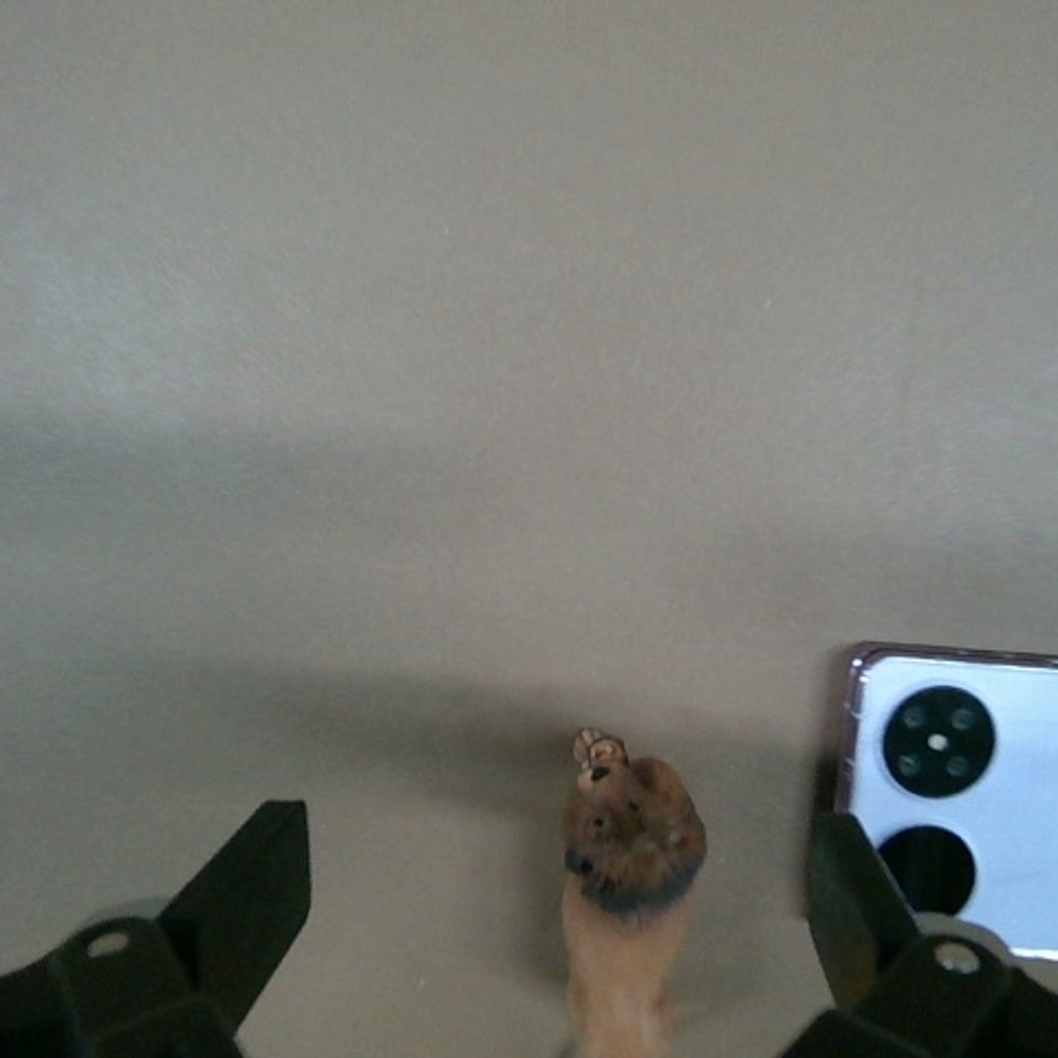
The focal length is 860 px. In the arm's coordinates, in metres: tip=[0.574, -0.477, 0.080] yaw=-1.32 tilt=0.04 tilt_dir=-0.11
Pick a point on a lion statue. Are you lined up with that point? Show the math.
Lion statue: pixel (631, 871)
Going straight down, the gripper lands at: (566, 823)
Offset right in the picture ≈ 0.013 m
Offset up in the picture ≈ -0.009 m
Picture right, in the arm's axes = (cos(yaw), sin(yaw)) = (cos(-1.32), sin(-1.32)) = (0.248, -0.969)
Picture up, in the arm's axes = (-sin(yaw), cos(yaw)) = (0.969, 0.248)
Move = offset right × picture right + offset up × picture up = 0.013 × (0.248, -0.969) + (-0.009) × (0.969, 0.248) = (-0.005, -0.015) m
Goal = tip + move = (0.574, -0.477) + (-0.005, -0.015) = (0.569, -0.492) m
Distance to move = √((-0.005)² + (-0.015)²) = 0.016 m
Lined up (within 0.02 m)? 0.016 < 0.02, so yes
